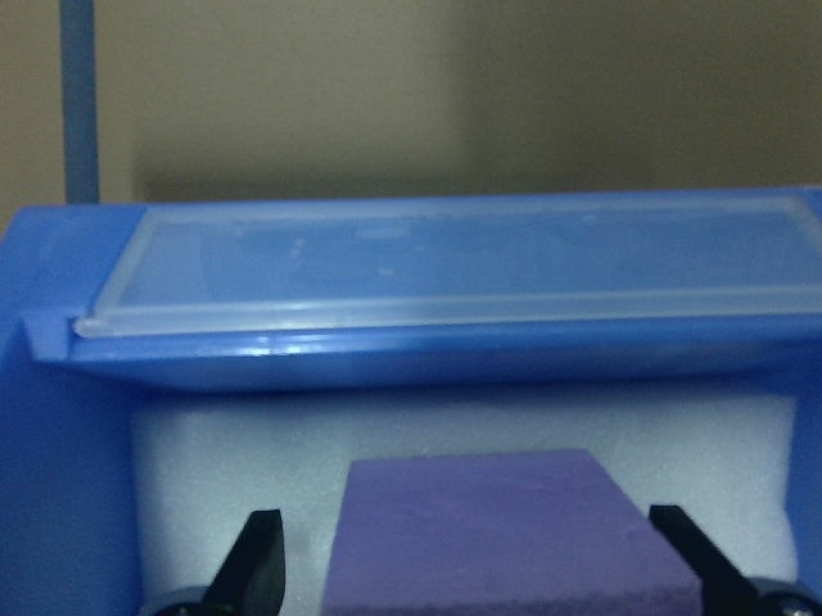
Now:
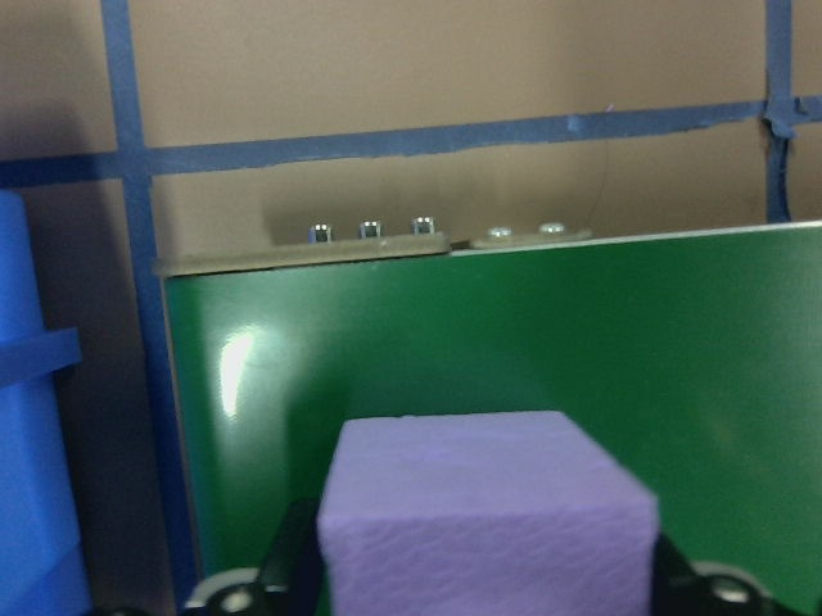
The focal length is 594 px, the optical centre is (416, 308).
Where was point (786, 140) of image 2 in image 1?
out of view
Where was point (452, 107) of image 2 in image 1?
out of view
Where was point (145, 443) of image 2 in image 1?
out of view
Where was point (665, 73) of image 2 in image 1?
out of view
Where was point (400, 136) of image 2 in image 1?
out of view
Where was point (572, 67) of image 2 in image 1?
out of view
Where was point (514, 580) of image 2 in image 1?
out of view
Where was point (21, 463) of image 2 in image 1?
out of view
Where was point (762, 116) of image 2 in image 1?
out of view
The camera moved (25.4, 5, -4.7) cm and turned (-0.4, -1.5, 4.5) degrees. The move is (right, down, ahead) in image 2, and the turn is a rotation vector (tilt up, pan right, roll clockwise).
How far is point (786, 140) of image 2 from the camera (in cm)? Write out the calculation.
In image 1: out of view, so can't triangulate
Depth by eye: about 23.4 cm
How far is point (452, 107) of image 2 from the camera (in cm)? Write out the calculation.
In image 1: out of view, so can't triangulate
Depth by eye: about 23.0 cm
